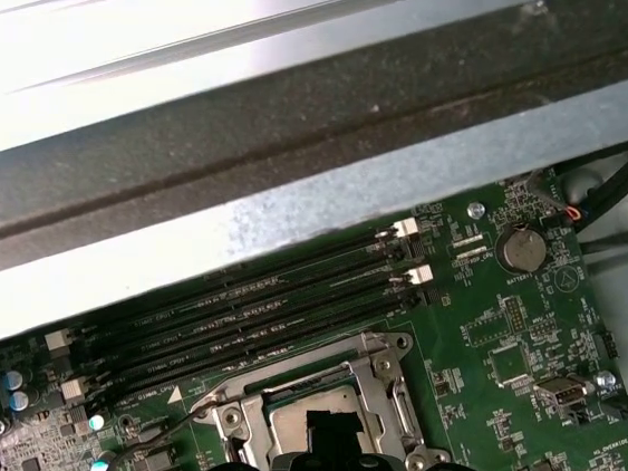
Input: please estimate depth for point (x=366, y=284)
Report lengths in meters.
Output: 0.197m.
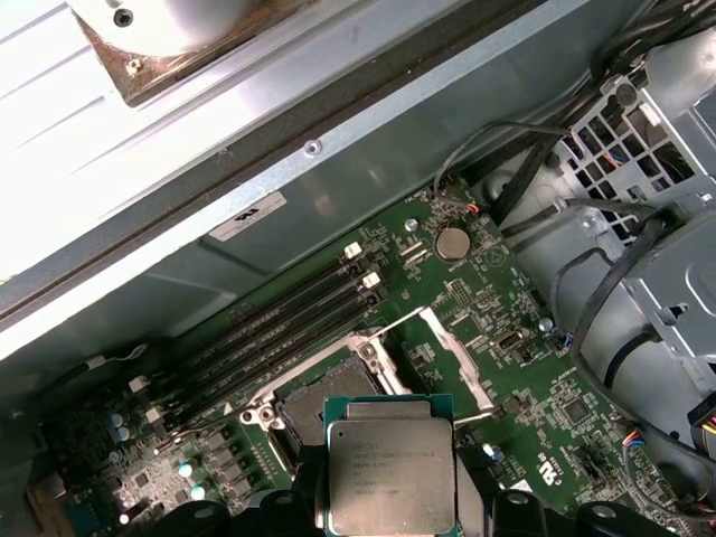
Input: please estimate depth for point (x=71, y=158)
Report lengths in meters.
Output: 0.308m.
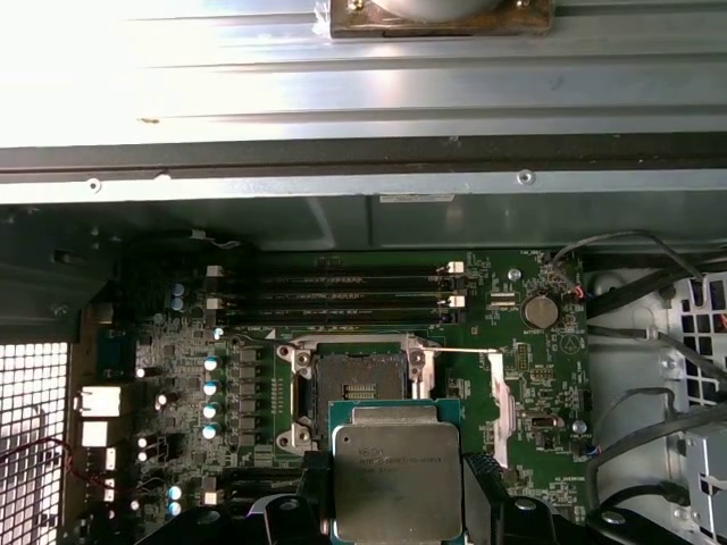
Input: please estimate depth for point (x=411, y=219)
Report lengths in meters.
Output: 0.218m.
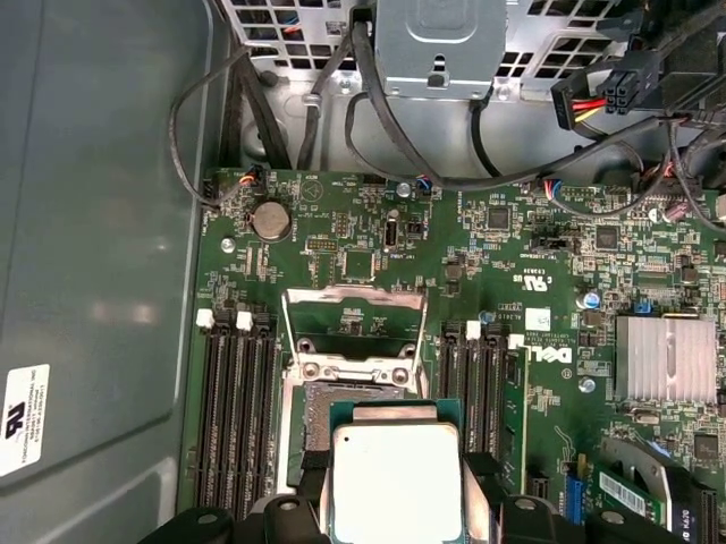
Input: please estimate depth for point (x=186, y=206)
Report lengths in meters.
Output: 0.235m.
